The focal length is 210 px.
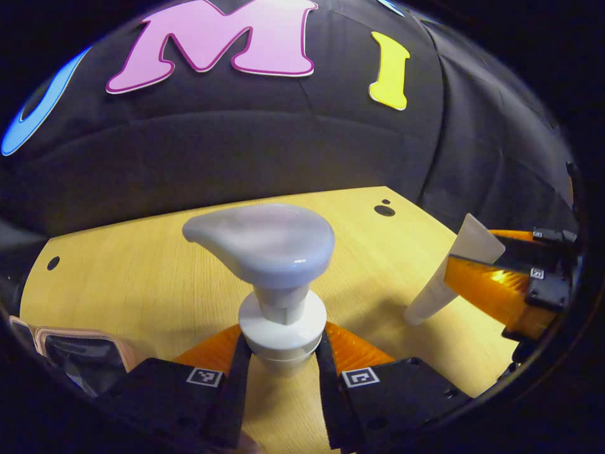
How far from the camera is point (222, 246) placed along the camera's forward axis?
0.205 ft

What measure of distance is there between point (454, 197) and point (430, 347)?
661mm

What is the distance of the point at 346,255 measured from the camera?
1.108 ft

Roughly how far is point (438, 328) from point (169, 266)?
0.440 metres

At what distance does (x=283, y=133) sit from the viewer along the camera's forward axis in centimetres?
36.1

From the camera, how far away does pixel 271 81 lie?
0.882ft

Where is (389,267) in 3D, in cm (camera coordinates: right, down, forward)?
(14.8, 7.5, 31.7)

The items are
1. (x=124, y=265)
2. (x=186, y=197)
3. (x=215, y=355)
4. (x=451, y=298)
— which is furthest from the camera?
(x=186, y=197)

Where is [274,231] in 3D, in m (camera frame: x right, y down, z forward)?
(-0.009, 0.002, 0.066)

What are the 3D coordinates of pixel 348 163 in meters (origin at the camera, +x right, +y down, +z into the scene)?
(0.117, -0.180, 0.482)

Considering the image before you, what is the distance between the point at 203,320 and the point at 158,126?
1.165ft

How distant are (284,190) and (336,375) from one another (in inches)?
17.44

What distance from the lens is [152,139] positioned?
0.252 meters

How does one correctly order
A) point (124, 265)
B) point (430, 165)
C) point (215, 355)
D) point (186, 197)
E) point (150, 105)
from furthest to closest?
point (430, 165), point (186, 197), point (124, 265), point (150, 105), point (215, 355)

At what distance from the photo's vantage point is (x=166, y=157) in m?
0.294

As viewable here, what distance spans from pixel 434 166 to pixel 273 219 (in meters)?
0.792

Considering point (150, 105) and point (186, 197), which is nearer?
point (150, 105)

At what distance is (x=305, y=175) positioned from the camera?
1.519 ft

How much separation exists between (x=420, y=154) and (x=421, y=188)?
0.176 m

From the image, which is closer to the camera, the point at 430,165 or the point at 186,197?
the point at 186,197

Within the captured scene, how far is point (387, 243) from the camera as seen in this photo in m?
0.370

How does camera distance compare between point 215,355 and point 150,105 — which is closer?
point 215,355

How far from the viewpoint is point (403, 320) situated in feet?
0.744
